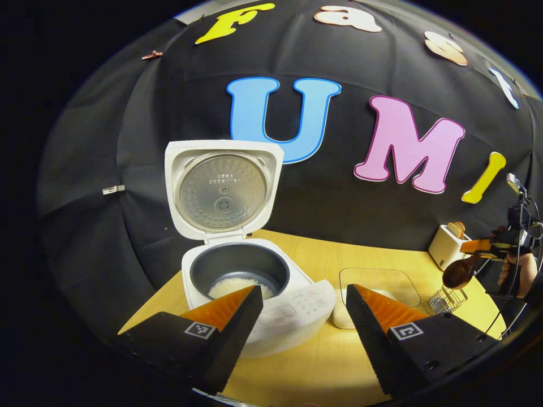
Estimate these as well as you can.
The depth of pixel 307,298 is 22.6 cm.
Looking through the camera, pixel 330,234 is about 67.3 cm away.
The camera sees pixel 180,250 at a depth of 77.9 cm.
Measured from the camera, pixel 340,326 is 29.9 cm away.
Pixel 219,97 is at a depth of 47.4 cm.
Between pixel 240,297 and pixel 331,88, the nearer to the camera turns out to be pixel 240,297.
